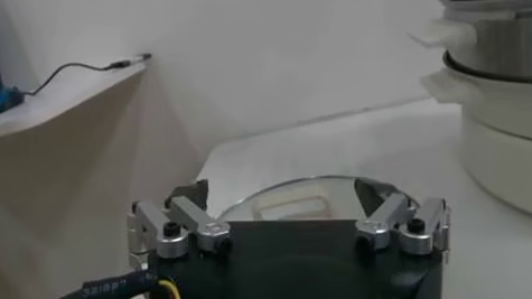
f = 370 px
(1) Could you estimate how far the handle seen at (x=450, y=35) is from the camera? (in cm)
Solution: 35.7
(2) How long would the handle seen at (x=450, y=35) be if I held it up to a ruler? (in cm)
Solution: 6.3
